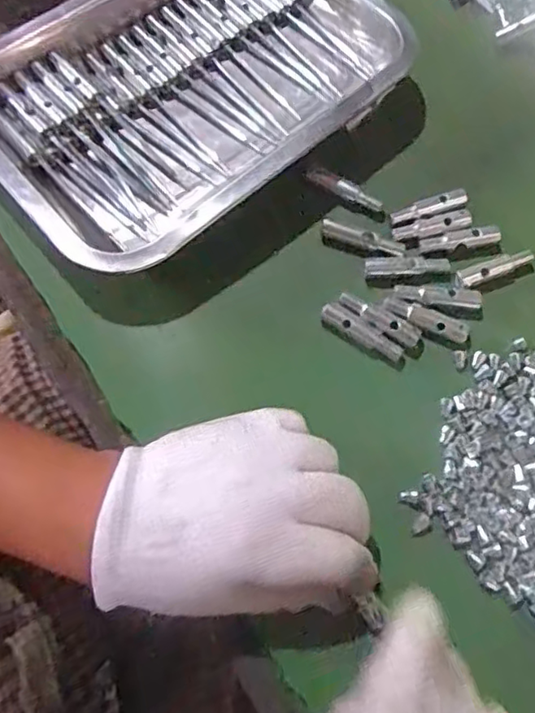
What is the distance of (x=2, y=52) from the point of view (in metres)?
0.382

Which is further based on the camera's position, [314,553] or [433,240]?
[433,240]

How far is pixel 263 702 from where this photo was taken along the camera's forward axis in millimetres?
330

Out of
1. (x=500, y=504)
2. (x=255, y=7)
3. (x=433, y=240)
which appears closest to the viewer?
(x=500, y=504)

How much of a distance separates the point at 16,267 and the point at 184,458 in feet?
0.556

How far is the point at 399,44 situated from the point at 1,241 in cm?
27.4

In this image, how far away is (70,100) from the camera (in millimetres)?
374

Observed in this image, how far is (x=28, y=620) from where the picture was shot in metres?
0.334

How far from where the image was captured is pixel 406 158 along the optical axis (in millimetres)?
381

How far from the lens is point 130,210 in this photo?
37.2cm

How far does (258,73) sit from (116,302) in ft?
0.618

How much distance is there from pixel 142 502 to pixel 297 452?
0.231 ft

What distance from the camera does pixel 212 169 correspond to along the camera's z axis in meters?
0.380

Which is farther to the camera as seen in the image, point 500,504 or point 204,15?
point 204,15

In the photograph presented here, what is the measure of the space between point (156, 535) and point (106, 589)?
34mm

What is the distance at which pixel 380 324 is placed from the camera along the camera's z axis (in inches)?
13.55

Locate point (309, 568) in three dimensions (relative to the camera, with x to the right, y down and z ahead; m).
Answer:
(0.020, 0.086, 0.273)

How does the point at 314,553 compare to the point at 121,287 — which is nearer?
the point at 314,553

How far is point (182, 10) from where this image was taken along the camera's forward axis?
15.95 inches

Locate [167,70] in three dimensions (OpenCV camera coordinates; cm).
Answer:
(-6.6, -19.2, 39.2)

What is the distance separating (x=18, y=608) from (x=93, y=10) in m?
0.355

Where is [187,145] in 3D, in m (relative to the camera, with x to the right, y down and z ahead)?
(-0.051, -0.138, 0.387)

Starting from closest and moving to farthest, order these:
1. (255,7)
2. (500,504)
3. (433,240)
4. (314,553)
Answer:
(314,553) → (500,504) → (433,240) → (255,7)
